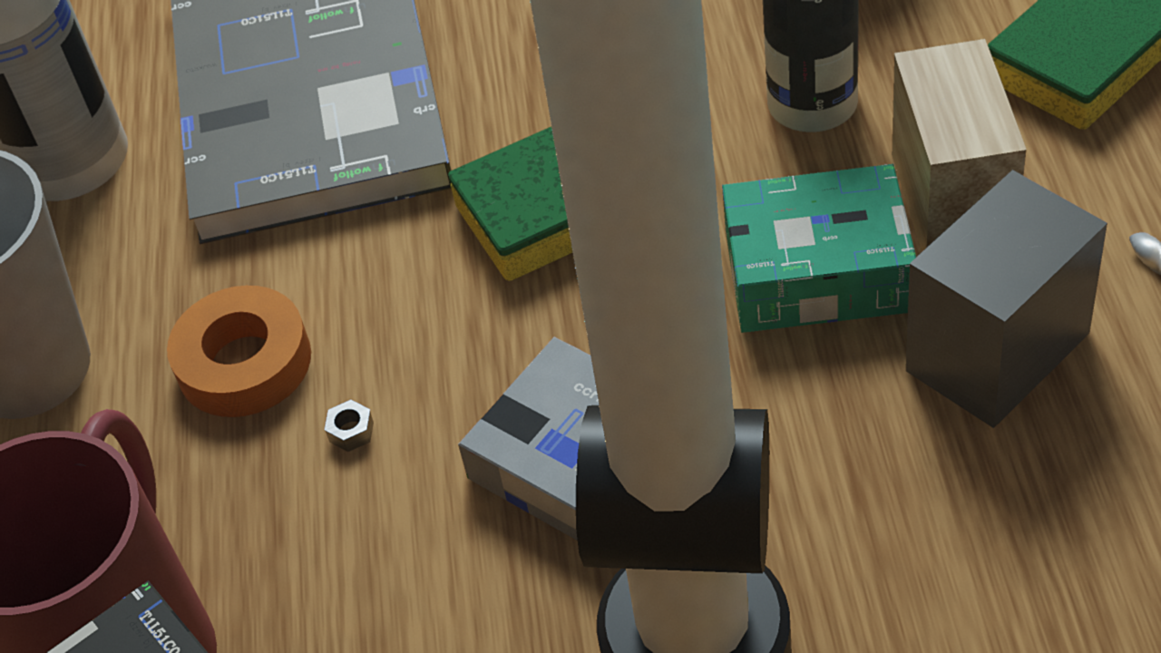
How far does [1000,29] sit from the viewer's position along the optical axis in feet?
3.189

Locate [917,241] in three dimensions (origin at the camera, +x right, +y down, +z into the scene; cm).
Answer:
(16.2, -4.1, 88.6)

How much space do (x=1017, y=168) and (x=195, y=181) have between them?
407mm

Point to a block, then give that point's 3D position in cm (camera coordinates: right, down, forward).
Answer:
(1003, 297), at (17.5, -1.2, 76.4)

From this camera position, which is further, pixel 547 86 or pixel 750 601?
pixel 750 601

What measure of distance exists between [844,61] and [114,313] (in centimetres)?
38.1

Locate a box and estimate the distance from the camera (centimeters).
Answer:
(818, 248), 84.4 centimeters

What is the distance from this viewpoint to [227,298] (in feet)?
2.908

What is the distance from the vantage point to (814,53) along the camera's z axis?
89.9 centimetres

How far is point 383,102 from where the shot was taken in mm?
961

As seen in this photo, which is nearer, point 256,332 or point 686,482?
point 686,482

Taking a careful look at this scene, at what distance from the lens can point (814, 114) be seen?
36.63 inches

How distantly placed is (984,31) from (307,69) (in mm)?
359

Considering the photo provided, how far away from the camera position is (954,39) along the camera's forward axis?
3.187 feet

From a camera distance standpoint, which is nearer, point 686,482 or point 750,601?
point 686,482

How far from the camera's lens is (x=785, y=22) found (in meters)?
0.889

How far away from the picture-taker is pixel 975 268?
0.775 meters

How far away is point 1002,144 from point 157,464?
1.349 ft

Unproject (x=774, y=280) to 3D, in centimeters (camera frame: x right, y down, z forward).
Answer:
(8.8, -2.1, 83.5)
